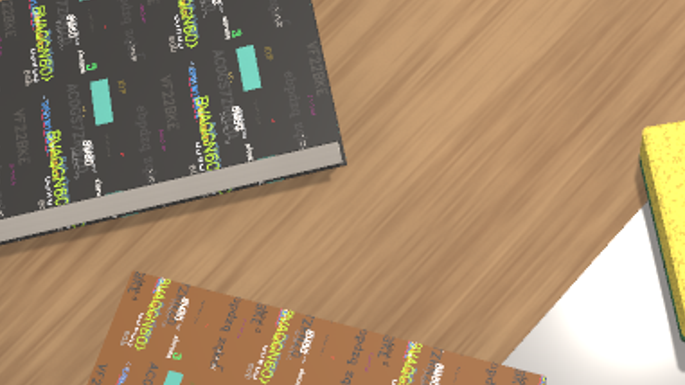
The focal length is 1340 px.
Operator: Please compute the straight-line distance between pixel 675,128 and the book at pixel 142,90. Use centimetres. Roughly is fine. Number only.
Robot: 25
Operator: Please compute the straight-line distance between pixel 423,58 and pixel 126,195. Use centimetres. Roughly is fine. Number only.
Robot: 16
Operator: Please compute the straight-line distance between pixel 160,134 and pixel 241,162. Use centimetres. Roughly is fine. Number only.
Robot: 4
Operator: Please compute the straight-line distance between pixel 216,72 and pixel 667,241. Use centimetres. Roughly is fine. Number only.
Robot: 23
